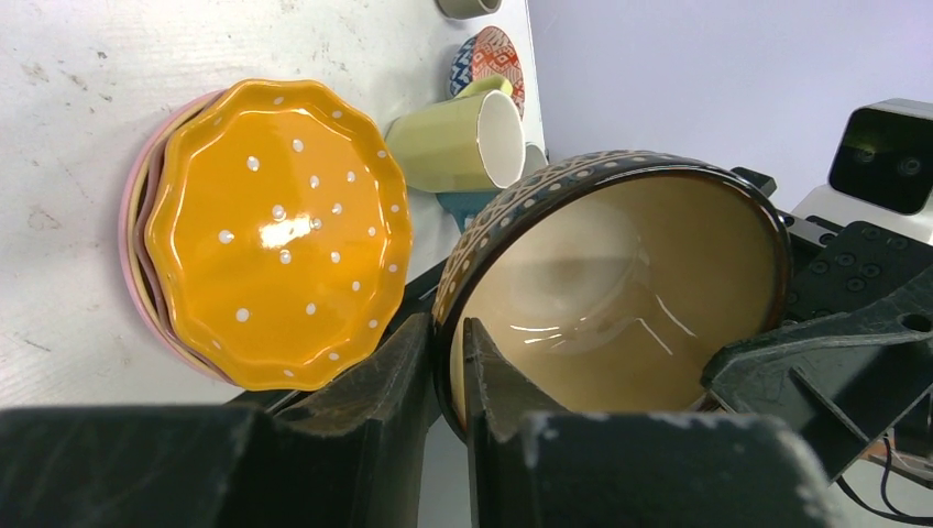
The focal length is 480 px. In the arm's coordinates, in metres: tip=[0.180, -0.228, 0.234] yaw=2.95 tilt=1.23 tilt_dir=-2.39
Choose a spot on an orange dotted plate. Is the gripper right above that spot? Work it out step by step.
Orange dotted plate: pixel (280, 224)
Where the gripper would land: (163, 298)
Error right in the picture ≈ 0.070 m
Error up in the picture ≈ 0.042 m
Picture right, in the arm's axes = (cos(yaw), sin(yaw)) = (cos(2.95), sin(2.95)) = (-0.982, 0.190)
Picture up, in the arm's axes = (-sin(yaw), cos(yaw)) = (-0.190, -0.982)
Move = error right · picture right + error up · picture up = 0.070 · (-0.982, 0.190) + 0.042 · (-0.190, -0.982) = (-0.077, -0.028) m
Target = tip + move = (0.180, -0.228) + (-0.077, -0.028) = (0.103, -0.256) m
Distance to move = √((-0.077)² + (-0.028)²) = 0.082 m
Lined up (within 0.02 m)? 0.082 ≥ 0.02, so no
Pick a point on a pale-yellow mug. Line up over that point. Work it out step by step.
Pale-yellow mug: pixel (454, 142)
Where the gripper would land: (163, 298)
Error right in the picture ≈ 0.199 m
Error up in the picture ≈ 0.116 m
Picture right, in the arm's axes = (cos(yaw), sin(yaw)) = (cos(2.95), sin(2.95)) = (-0.982, 0.190)
Picture up, in the arm's axes = (-sin(yaw), cos(yaw)) = (-0.190, -0.982)
Move = error right · picture right + error up · picture up = 0.199 · (-0.982, 0.190) + 0.116 · (-0.190, -0.982) = (-0.217, -0.076) m
Target = tip + move = (0.180, -0.228) + (-0.217, -0.076) = (-0.037, -0.304) m
Distance to move = √((-0.217)² + (-0.076)²) = 0.230 m
Lined up to begin with (within 0.02 m)? 0.230 ≥ 0.02, so no
